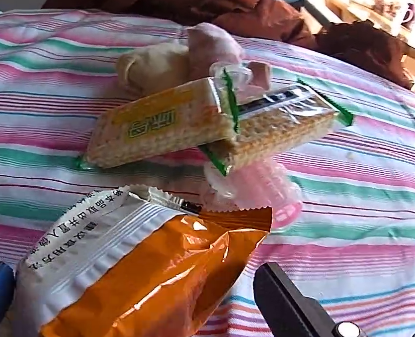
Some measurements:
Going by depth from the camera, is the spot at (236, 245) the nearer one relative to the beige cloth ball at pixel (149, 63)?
Yes.
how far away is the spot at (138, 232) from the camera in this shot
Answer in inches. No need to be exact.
4
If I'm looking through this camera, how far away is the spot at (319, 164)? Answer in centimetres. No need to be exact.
26
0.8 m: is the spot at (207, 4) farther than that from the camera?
No.
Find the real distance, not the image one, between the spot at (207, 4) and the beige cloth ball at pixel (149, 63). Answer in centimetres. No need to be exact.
20
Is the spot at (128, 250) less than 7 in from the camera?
Yes.
